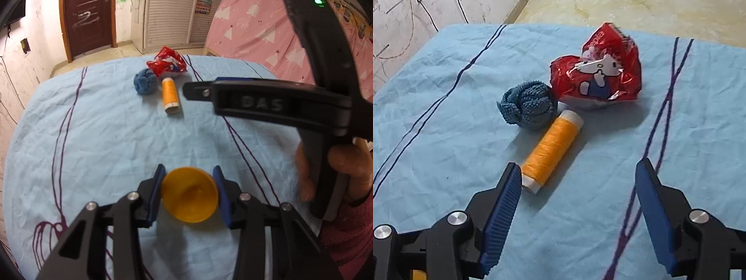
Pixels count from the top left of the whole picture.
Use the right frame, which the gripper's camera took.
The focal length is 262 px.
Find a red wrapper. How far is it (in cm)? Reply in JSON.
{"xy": [596, 74], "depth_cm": 17.0}
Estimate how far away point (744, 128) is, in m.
0.148
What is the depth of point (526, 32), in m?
0.280
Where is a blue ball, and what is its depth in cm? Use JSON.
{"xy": [528, 105], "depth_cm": 17.1}
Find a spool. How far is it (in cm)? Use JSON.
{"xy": [551, 148], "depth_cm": 15.7}
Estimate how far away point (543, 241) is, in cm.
13.2
